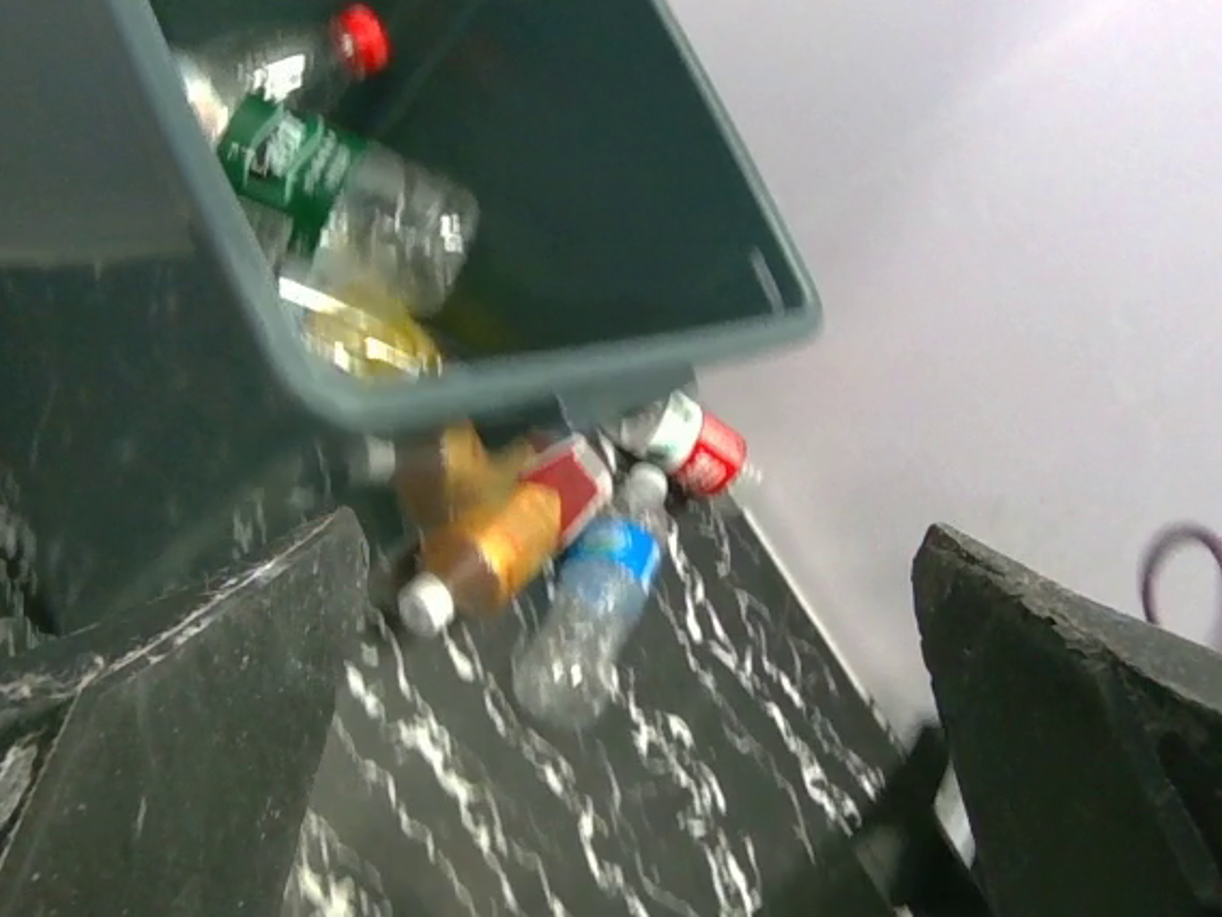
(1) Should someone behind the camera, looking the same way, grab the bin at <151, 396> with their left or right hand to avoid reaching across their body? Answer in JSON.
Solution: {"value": "left"}
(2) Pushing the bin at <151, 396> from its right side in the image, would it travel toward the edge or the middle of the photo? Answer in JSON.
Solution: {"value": "the edge"}
